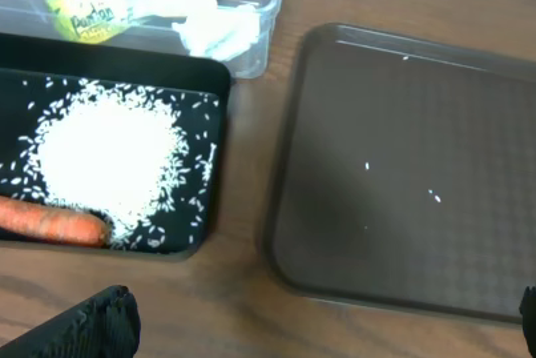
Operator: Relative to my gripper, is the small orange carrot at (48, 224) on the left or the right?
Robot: Left.
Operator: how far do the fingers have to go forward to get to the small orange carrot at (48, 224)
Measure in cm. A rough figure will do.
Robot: 20cm.
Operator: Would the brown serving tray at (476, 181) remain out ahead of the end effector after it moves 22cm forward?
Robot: Yep.
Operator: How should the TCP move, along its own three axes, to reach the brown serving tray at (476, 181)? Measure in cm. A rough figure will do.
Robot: Right 14cm, down 14cm and forward 30cm.
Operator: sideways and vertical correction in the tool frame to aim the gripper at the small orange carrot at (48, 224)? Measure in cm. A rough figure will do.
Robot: Left 21cm and down 12cm.
